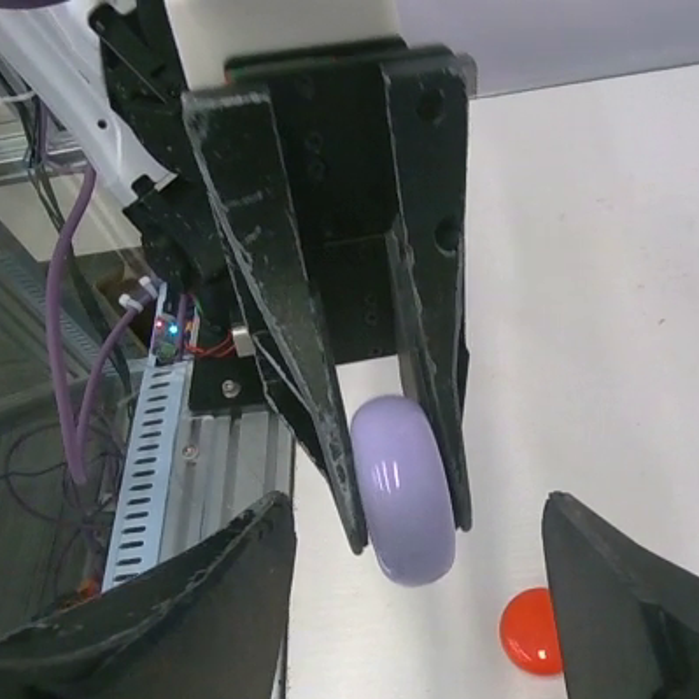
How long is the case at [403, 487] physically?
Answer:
Approx. 4.9 centimetres.
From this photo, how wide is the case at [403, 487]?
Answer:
Approx. 2.1 centimetres.
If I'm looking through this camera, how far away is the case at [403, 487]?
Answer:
Approx. 16.4 centimetres.
